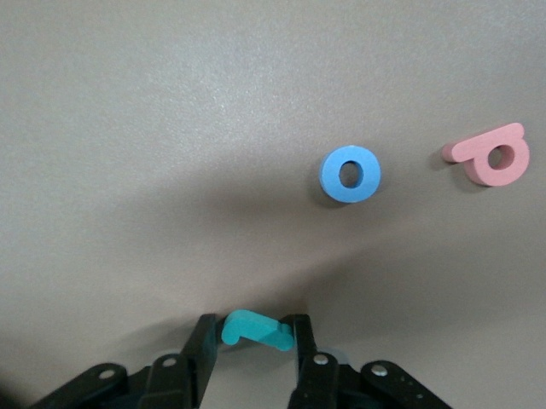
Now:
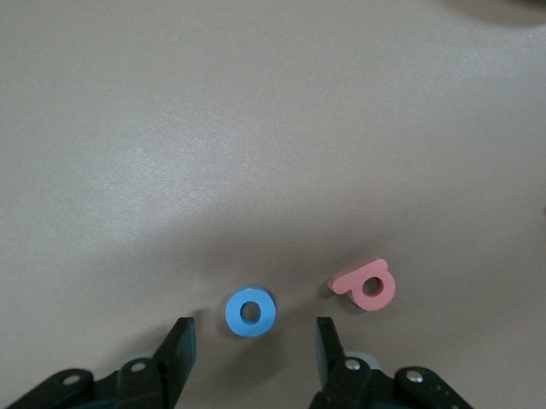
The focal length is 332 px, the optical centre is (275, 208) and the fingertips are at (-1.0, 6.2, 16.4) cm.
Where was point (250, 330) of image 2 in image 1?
[350, 195]
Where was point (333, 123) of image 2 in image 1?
out of view
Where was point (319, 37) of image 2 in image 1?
out of view
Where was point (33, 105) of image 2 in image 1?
out of view
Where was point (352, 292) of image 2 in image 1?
[475, 161]
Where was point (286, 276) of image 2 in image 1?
[393, 140]
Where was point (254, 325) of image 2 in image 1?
[355, 190]
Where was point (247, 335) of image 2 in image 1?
[346, 201]
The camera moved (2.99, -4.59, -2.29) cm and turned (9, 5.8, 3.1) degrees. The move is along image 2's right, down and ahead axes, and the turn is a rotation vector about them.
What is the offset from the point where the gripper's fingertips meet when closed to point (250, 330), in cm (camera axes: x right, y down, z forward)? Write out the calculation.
Same point in image 1: (350, 195)
Lens distortion: small
Corrected for the turn = (350, 195) rotated by (-9, -5.8, -3.1) degrees = (316, 244)
Parallax in y = 244 - 330 = -86 px
Pixels from centre = 244 - 208 = 36 px
Depth = (focal length × move down - pixels from centre × move ahead) / parallax = (332 × (-4.59) - 36 × (-2.29)) / (-86) = (-1523.88 - (-82.44)) / (-86) = -1441.44 / (-86) = 16.8 cm
Right of the camera = (x - centre x) × depth / focal length = (250 - 275) × 16.8 / 332 = -1.3 cm
Down from the camera = (y - centre y) × depth / focal length = (330 - 208) × 16.8 / 332 = 6.2 cm
From the fingertips = (right, down, depth) - fingertips = (-1.3, 6.2, 16.8) - (-1.0, 6.2, 16.4) = (-0.3, 0.0, 0.4) cm
Is that point where the fingertips would close? yes
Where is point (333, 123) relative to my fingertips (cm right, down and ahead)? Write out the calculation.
Same point in image 1: out of view, so can't triangulate
Depth by eye ≈ 18.0 cm
Right of the camera = (x - centre x) × depth / focal length = (333 - 275) × 18.0 / 332 = 3.1 cm
Down from the camera = (y - centre y) × depth / focal length = (123 - 208) × 18.0 / 332 = -4.6 cm
From the fingertips = (right, down, depth) - fingertips = (3.1, -4.6, 18.0) - (-1.0, 6.2, 16.4) = (4.1, -10.8, 1.6) cm
Is that point where the fingertips would close? no
